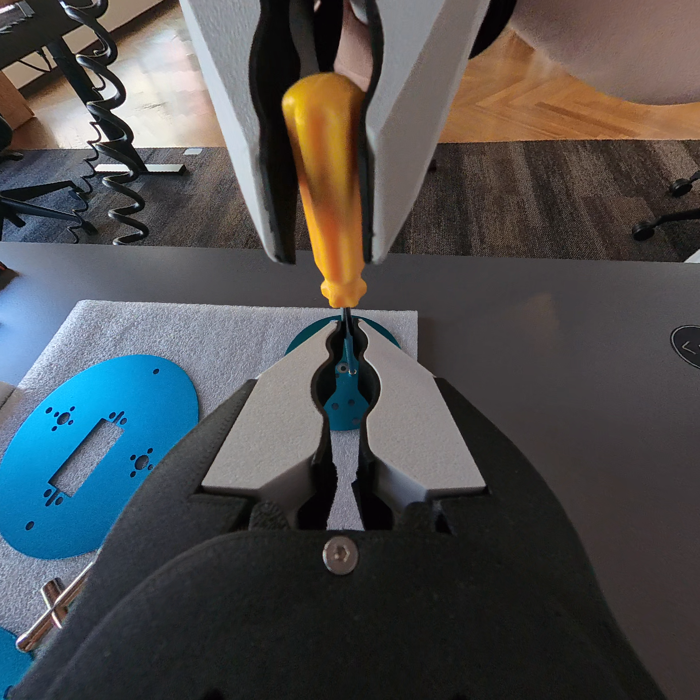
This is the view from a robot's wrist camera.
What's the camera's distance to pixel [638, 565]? 0.133 m.
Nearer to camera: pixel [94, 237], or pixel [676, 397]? Pixel [676, 397].
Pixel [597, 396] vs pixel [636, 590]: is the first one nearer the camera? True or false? False.
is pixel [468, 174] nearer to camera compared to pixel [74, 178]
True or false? True.
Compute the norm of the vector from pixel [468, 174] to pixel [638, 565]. 1.761 m.
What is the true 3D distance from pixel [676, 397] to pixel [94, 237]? 2.030 m.
